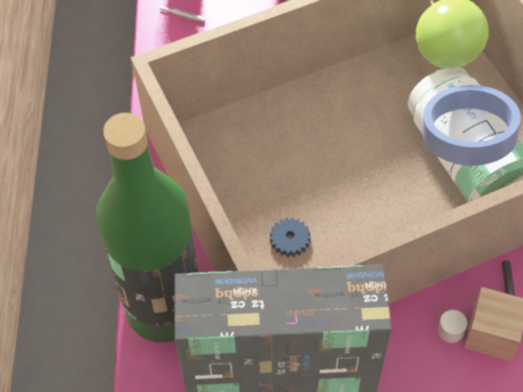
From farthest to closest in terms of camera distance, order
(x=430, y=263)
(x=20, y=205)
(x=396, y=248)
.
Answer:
(x=20, y=205)
(x=430, y=263)
(x=396, y=248)

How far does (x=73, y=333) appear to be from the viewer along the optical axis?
195.6 cm

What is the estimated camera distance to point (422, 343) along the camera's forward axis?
3.168 ft

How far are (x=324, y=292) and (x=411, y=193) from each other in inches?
11.87

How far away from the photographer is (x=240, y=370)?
2.686 ft

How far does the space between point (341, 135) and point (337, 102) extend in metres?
0.045

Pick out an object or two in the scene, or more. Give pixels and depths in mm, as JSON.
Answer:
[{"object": "box", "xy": [283, 329], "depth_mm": 763}, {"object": "block", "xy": [495, 324], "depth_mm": 926}]

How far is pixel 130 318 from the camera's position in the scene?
950 mm

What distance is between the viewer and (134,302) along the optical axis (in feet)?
2.961

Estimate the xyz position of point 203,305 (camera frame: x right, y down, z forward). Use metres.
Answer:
(-0.045, 0.084, 0.775)

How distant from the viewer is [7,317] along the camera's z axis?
1.892 meters

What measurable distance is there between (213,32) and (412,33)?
265 mm

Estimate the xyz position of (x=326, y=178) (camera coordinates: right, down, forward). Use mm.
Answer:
(68, -18, 1061)

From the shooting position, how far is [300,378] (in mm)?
840

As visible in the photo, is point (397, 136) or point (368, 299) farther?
point (397, 136)

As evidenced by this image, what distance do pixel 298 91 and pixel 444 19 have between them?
197 millimetres

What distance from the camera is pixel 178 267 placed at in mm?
859
